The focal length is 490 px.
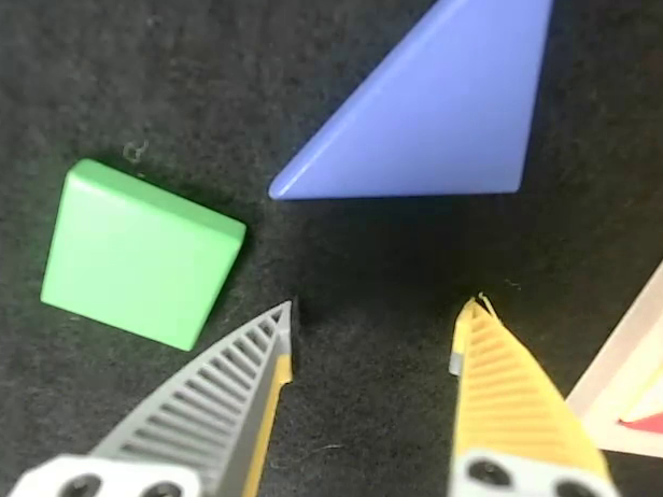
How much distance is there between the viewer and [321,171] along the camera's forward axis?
92 mm

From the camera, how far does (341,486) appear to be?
6.35 inches

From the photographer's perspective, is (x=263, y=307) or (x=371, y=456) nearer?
(x=263, y=307)

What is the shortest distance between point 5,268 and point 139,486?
73 mm

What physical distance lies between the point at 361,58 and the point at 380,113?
0.035ft

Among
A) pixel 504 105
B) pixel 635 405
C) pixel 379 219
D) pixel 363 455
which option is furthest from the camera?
pixel 363 455

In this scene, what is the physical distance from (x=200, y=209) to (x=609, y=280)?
94mm

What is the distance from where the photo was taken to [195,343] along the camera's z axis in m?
0.117

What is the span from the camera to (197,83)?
9.0 centimetres

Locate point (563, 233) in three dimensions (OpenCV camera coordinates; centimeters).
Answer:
(5.0, -0.3, 10.8)

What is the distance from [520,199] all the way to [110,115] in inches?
3.31

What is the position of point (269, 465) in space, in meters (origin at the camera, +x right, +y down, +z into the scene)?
(-0.020, 0.068, 0.155)

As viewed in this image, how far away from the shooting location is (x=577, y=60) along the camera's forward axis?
0.289ft

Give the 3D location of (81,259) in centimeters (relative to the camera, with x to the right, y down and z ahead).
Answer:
(-5.2, 0.2, 10.2)

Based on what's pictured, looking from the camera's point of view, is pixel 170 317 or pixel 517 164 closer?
pixel 517 164

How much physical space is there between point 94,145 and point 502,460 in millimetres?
92

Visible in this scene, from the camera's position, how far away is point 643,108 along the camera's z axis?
0.305ft

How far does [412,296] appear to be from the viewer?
0.118 m

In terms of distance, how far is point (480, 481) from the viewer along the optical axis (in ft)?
0.236

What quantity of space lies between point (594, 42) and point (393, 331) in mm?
75

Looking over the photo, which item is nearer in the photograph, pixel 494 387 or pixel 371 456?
pixel 494 387

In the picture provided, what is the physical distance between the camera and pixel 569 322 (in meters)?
0.122

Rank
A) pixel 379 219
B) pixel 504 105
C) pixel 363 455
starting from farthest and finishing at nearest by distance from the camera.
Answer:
pixel 363 455 > pixel 379 219 > pixel 504 105
